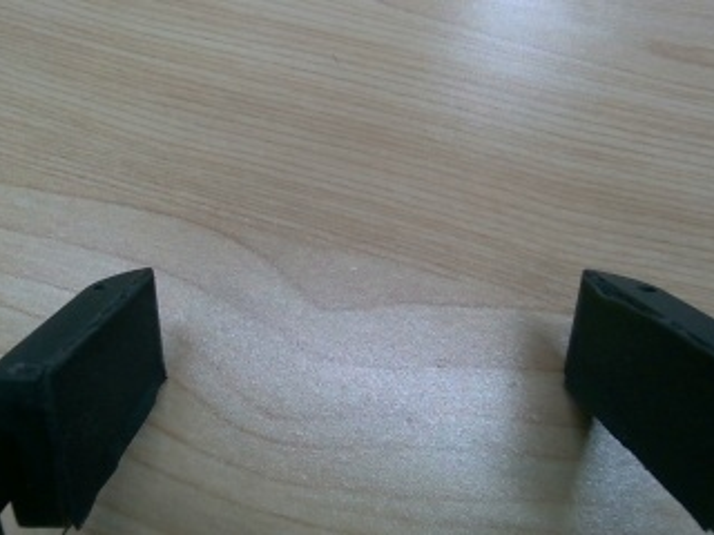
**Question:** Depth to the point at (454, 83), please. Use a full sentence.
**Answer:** From the look of it, the point at (454, 83) is 14 centimeters from the camera.

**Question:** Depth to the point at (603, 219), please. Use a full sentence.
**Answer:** From the look of it, the point at (603, 219) is 12 centimeters from the camera.

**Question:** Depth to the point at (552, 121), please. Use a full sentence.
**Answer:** From the look of it, the point at (552, 121) is 14 centimeters from the camera.

